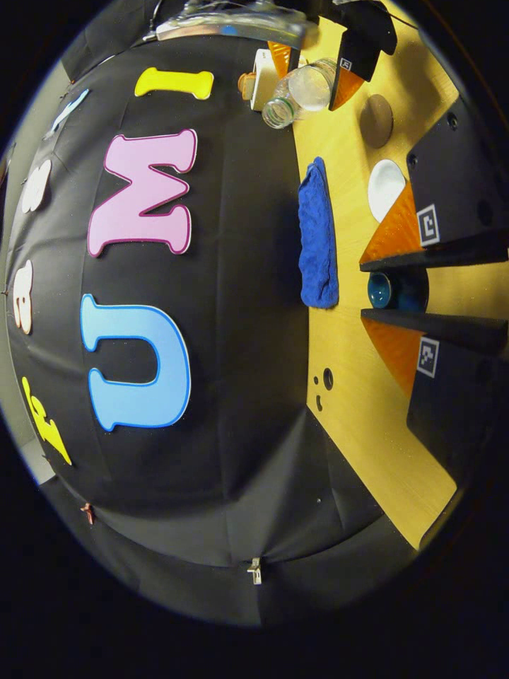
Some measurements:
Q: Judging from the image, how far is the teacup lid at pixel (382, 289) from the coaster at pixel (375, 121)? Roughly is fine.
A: approx. 301 millimetres
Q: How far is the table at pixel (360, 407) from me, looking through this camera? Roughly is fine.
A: approx. 359 millimetres
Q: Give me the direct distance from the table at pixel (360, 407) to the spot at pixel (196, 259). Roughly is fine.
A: approx. 483 millimetres
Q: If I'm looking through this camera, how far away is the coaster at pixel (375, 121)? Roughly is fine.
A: approx. 161 millimetres
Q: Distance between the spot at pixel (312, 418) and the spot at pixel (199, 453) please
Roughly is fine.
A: approx. 378 millimetres
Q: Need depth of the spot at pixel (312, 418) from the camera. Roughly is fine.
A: approx. 639 millimetres
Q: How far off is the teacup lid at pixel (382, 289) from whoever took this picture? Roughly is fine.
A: approx. 115 millimetres
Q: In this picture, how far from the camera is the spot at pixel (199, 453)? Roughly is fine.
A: approx. 515 millimetres
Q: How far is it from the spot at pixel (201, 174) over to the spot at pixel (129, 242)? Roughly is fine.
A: approx. 256 millimetres
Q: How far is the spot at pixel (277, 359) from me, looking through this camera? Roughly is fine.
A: approx. 580 millimetres
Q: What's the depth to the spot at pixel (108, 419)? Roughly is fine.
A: approx. 427 millimetres
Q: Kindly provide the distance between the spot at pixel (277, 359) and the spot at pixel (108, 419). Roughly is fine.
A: approx. 522 millimetres
